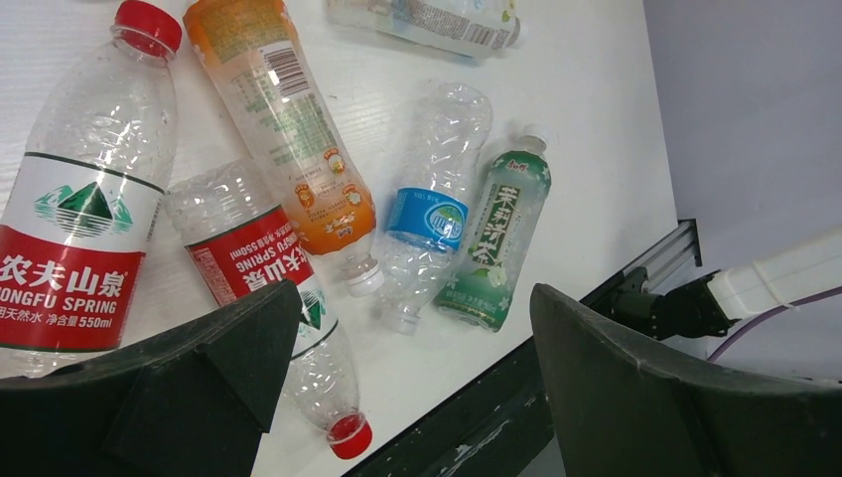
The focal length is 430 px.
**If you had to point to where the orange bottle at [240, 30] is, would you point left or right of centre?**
Left.

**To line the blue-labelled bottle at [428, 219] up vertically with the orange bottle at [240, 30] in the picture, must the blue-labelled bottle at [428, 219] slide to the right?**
No.

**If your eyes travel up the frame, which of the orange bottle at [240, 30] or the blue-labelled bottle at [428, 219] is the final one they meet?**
The orange bottle.

